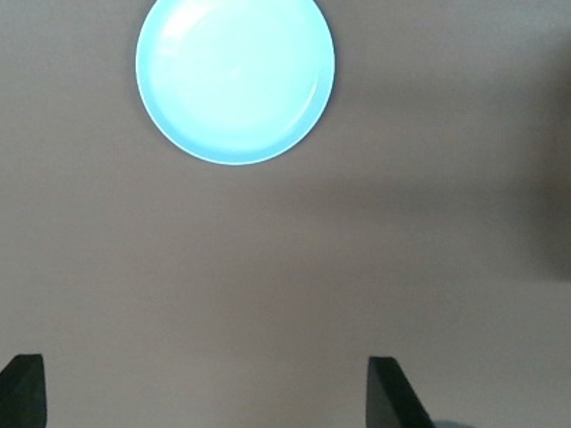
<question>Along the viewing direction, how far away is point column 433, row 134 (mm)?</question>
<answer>550 millimetres.</answer>
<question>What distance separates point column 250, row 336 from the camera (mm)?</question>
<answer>607 millimetres.</answer>
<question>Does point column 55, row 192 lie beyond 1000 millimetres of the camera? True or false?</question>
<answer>False.</answer>
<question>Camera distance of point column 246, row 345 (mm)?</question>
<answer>610 millimetres.</answer>
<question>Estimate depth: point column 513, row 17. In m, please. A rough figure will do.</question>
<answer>0.52 metres.</answer>
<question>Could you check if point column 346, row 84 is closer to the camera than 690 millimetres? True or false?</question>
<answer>True.</answer>
